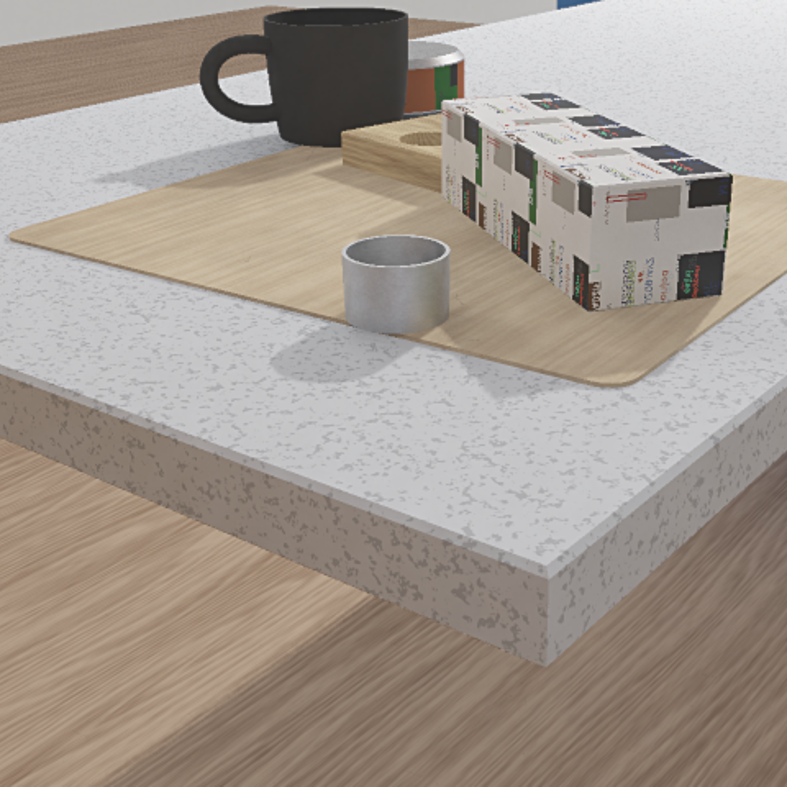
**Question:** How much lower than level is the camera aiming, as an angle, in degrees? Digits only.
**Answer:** 24

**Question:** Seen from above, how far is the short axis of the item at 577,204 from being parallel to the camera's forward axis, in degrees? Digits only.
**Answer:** 74

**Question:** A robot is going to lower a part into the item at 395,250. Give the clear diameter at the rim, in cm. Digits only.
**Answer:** 3.4

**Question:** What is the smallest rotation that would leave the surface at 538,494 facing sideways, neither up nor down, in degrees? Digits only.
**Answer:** 90

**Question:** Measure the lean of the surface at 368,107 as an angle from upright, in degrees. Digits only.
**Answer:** 7

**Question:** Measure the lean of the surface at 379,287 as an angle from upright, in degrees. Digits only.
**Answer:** 1

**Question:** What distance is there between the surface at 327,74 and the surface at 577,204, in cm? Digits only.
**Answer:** 26.7

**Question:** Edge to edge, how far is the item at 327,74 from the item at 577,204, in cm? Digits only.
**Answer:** 11.2

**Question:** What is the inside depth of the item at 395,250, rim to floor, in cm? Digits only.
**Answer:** 1.8

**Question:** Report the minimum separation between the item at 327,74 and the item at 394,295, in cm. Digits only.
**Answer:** 24.0

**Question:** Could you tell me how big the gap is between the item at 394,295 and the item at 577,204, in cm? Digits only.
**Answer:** 4.4

